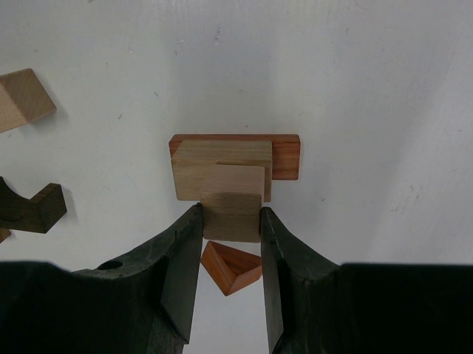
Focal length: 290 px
Operator: Give your best guess for how wide the tan block at (232,191) is.
A) 17 cm
B) 5 cm
C) 3 cm
D) 10 cm
Robot: C)
Operator: If you measured from the camera, would the reddish triangular block at (233,268) or the tan block at (232,191) be closer?
A) the reddish triangular block
B) the tan block
Robot: B)
